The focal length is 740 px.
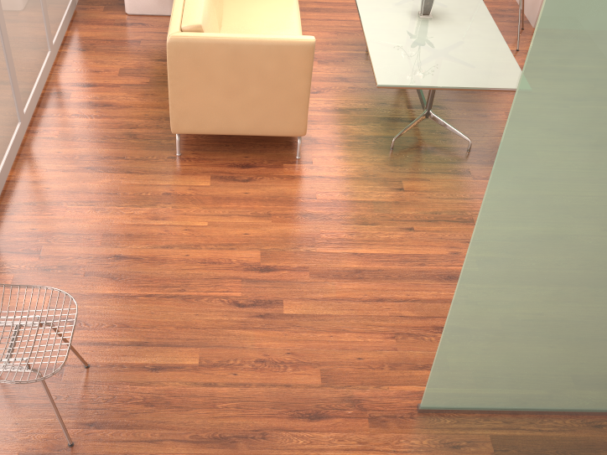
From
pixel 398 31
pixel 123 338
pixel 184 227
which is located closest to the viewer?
pixel 123 338

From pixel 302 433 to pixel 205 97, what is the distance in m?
2.29

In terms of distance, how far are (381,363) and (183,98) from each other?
6.87 ft

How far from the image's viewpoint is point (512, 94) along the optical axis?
19.1 ft

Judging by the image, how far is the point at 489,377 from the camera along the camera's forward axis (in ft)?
10.6

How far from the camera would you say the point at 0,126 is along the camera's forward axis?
14.5 feet

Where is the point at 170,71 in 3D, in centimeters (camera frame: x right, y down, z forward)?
(-79, -92, 450)

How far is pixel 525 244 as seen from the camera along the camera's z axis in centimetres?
277

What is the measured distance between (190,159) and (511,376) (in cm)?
254

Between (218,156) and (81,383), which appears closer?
(81,383)

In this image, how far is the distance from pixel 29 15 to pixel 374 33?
91.1 inches

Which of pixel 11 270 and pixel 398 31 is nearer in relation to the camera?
pixel 11 270

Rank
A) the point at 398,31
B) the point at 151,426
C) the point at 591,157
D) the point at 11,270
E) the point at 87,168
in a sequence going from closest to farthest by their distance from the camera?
the point at 591,157
the point at 151,426
the point at 11,270
the point at 87,168
the point at 398,31

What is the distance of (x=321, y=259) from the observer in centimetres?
415

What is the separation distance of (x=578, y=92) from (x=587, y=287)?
2.85ft

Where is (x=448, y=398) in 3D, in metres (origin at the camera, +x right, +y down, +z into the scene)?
(0.65, 0.77, 3.31)

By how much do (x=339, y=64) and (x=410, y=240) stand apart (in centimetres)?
219

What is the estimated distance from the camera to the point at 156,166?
4751 mm

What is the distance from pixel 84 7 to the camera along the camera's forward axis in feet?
21.5

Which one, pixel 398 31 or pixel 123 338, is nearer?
pixel 123 338

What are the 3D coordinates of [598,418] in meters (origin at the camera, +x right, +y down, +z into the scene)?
(1.35, 0.88, 3.41)

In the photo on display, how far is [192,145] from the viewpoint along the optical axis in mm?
4971

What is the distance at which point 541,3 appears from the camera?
668 cm
